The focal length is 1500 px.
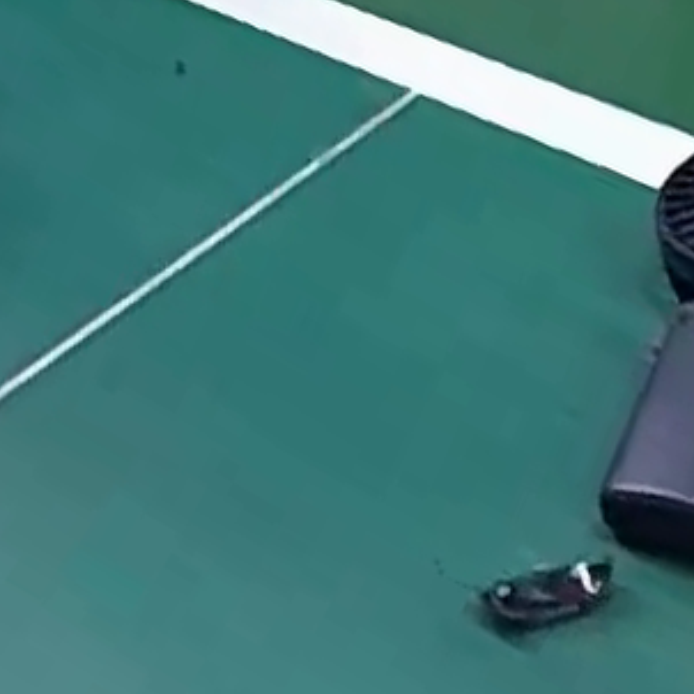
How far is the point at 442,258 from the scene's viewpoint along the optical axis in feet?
2.24

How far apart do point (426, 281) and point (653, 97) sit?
1.21 metres

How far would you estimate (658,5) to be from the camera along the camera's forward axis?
1.71 m

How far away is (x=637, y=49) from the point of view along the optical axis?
1.78m

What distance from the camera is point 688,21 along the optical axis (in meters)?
1.65

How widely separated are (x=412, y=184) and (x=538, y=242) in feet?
0.21

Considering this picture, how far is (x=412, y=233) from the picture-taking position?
68.5 centimetres

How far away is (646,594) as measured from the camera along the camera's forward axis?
471mm

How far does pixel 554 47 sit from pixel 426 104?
1136 mm

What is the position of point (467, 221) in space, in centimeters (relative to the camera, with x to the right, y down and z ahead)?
(5.6, -5.8, 69.3)

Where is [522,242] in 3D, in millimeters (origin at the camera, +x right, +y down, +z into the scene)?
(82, -48, 693)

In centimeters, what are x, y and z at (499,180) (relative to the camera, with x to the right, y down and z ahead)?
(7.2, -7.8, 70.0)

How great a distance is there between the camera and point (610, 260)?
0.69m

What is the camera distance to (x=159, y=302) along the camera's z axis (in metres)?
0.62

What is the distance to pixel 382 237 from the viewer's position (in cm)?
68.0

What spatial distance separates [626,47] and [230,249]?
123.8 centimetres
